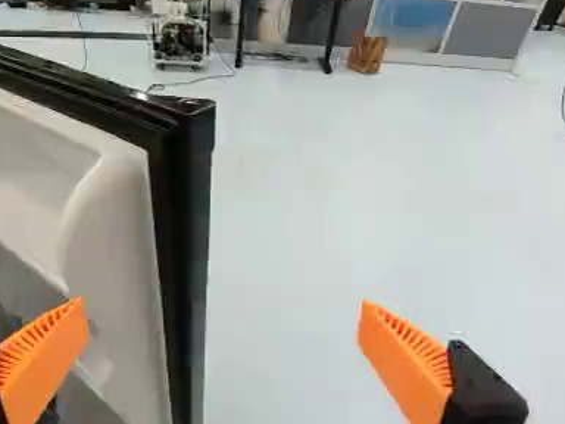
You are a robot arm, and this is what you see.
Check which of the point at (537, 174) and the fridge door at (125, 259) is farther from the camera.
point at (537, 174)
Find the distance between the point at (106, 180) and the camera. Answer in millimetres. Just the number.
228
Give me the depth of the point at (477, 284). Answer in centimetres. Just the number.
143.2
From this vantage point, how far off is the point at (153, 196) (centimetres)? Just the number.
25.7
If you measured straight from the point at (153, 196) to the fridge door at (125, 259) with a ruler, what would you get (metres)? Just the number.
0.061
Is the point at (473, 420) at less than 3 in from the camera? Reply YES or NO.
NO
